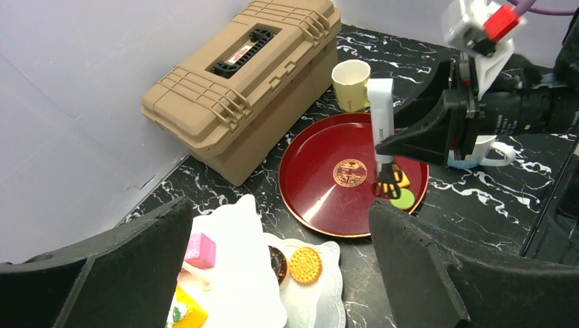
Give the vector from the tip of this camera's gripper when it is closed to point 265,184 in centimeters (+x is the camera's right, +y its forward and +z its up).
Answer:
(-3.9, 52.1, -2.3)

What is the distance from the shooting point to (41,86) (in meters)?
0.531

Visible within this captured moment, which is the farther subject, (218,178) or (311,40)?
(218,178)

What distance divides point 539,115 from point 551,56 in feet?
1.827

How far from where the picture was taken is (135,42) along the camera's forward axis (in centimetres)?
61.9

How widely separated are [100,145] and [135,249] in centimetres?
66.3

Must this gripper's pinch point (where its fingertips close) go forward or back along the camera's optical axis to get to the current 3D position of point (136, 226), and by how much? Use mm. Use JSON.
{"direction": "back", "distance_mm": 49}

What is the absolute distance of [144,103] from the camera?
1.990 ft

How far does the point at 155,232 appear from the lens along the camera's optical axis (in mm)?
106

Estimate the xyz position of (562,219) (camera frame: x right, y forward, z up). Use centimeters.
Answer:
(45.9, 48.1, -8.7)

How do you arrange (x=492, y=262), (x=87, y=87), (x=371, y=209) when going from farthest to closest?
1. (x=87, y=87)
2. (x=371, y=209)
3. (x=492, y=262)

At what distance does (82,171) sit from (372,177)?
0.622 m

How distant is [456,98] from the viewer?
0.262m

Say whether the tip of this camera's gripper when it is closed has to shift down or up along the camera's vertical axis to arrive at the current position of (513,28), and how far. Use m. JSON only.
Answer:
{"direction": "up", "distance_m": 0.121}

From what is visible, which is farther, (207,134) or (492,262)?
(207,134)

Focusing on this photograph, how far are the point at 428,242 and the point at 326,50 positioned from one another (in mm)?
674

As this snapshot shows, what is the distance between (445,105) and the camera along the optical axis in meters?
0.263

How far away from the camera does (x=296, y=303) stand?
1.268 feet

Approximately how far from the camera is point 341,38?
897mm

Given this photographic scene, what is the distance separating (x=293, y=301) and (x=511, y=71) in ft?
1.160

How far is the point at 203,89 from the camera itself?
0.566m

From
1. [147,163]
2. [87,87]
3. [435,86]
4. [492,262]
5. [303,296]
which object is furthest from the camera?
[147,163]

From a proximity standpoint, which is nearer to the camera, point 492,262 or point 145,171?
point 492,262

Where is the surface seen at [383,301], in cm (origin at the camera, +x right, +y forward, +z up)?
(16.3, 48.0, -22.0)

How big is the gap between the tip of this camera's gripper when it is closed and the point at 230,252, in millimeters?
193

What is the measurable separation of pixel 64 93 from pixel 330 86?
600 millimetres

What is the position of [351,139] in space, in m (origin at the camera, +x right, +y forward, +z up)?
(0.154, 0.672, 0.062)
